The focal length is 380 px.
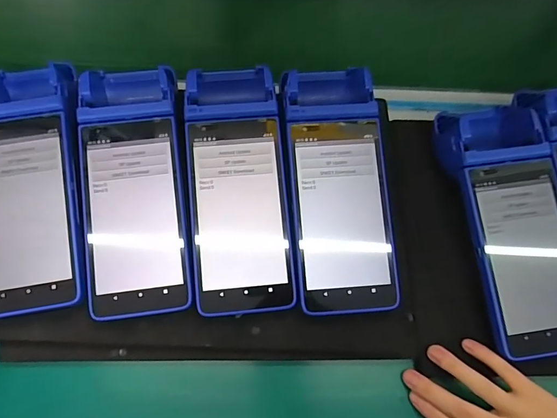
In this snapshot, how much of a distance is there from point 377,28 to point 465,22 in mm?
389

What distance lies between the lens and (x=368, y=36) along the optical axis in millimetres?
1458

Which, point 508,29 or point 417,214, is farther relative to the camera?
point 508,29

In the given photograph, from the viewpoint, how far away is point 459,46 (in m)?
1.127

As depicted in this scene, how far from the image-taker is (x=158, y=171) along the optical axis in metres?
0.316

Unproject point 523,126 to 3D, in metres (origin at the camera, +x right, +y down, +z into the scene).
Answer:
(0.222, -0.074, 0.354)

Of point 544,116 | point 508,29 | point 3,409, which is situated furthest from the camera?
point 508,29

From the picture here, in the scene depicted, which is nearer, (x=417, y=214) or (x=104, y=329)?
(x=104, y=329)

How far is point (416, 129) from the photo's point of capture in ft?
1.278

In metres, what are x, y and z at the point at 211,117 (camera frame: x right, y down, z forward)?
(-0.058, -0.078, 0.326)

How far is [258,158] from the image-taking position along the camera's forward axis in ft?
1.060

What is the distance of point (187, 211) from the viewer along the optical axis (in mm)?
310

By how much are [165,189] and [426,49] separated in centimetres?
119.9

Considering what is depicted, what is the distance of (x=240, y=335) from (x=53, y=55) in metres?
0.881

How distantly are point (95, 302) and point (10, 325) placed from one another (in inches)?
3.00

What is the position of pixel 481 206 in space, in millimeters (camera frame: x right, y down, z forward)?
(171, -1, 325)

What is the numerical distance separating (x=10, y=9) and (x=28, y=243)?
0.784 meters

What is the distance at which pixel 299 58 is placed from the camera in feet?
3.053

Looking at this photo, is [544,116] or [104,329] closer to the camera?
[104,329]

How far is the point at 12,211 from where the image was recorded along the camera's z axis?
0.996ft

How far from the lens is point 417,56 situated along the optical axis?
1296 millimetres

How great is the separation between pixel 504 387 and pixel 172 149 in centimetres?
32.8

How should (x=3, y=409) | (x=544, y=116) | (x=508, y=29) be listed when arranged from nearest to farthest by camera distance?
(x=3, y=409)
(x=544, y=116)
(x=508, y=29)
